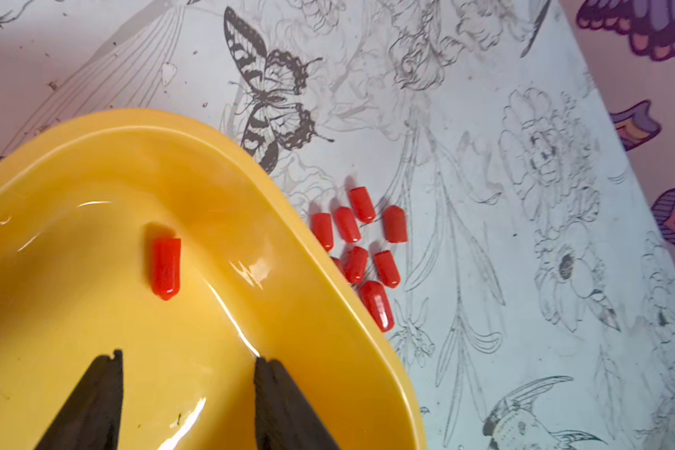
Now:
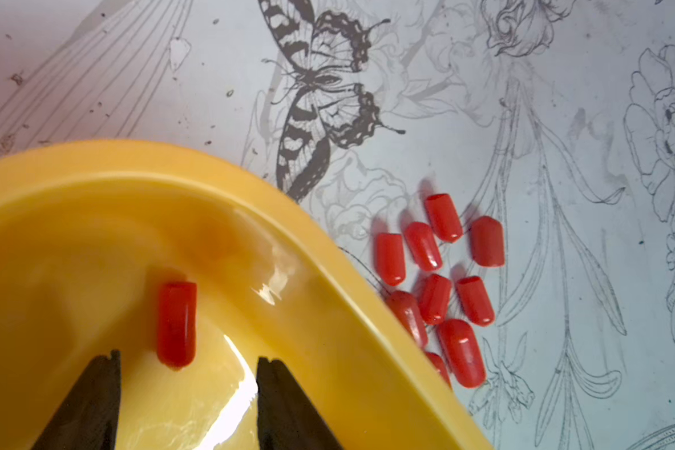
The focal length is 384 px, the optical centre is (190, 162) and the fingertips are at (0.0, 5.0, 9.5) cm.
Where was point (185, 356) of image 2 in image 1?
[172, 289]
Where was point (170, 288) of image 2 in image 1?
[162, 239]
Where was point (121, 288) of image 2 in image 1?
[125, 239]
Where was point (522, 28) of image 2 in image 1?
[421, 69]
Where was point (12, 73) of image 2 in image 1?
[49, 81]
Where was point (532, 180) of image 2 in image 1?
[430, 182]
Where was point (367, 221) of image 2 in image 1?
[306, 204]
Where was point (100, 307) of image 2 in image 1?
[111, 249]
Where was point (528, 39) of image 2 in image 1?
[425, 78]
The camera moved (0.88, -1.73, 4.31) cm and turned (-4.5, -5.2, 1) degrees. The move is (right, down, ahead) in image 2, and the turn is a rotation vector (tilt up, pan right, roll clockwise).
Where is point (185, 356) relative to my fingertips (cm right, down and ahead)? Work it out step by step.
In image 1: (172, 289)
Lens distortion: small
Without the rotation = (172, 289) rotated by (4.5, 5.2, -1) degrees = (209, 256)
Disparity in y = 256 − 356 = -100 px
Pixels from centre = 256 − 162 = 94 px
Depth = (focal length × move down − pixels from centre × move ahead) / disparity = (384 × (-1.73) − 94 × 4.31) / (-100) = (-664.32 − 405.14) / (-100) = -1069.46 / (-100) = 10.7 cm
Right of the camera ≈ -0.1 cm
Down from the camera ≈ 5.1 cm
From the fingertips = (right, down, depth) − fingertips = (-0.1, 5.1, 10.7) − (0.0, 5.0, 9.5) = (-0.1, 0.1, 1.2) cm
Would the fingertips close on that exact spot? maybe
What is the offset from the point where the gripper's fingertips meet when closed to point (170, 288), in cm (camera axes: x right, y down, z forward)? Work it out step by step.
In image 1: (162, 239)
Lens distortion: small
Without the rotation = (162, 239) rotated by (4.5, 5.2, -1) degrees = (198, 208)
Disparity in y = 208 − 288 = -80 px
Pixels from centre = 208 − 162 = 46 px
Depth = (focal length × move down − pixels from centre × move ahead) / disparity = (384 × (-1.73) − 46 × 4.31) / (-80) = (-664.32 − 198.26) / (-80) = -862.58 / (-80) = 10.8 cm
Right of the camera ≈ -0.6 cm
Down from the camera ≈ 3.3 cm
From the fingertips = (right, down, depth) − fingertips = (-0.6, 3.3, 10.8) − (0.0, 5.0, 9.5) = (-0.6, -1.7, 1.3) cm
Would the fingertips close on that exact spot? no
